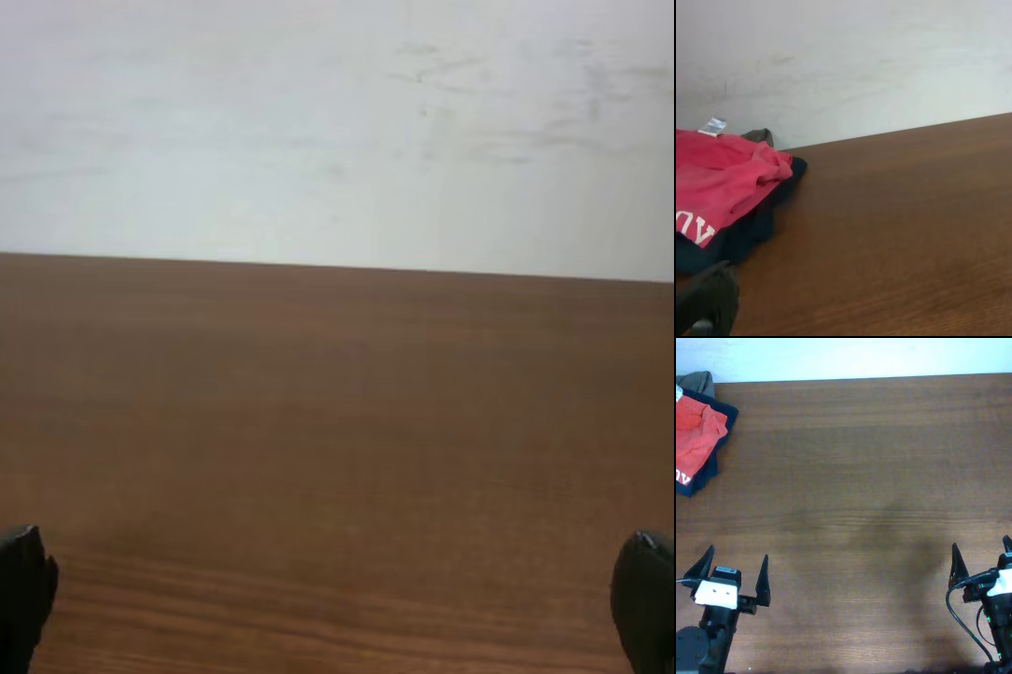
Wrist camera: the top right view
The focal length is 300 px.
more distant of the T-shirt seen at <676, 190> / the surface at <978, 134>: surface at <978, 134>
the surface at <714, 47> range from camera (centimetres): 54.1
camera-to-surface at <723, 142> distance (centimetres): 46.4
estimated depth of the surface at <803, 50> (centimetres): 55.0
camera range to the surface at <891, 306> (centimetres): 28.1
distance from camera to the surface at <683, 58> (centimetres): 54.6
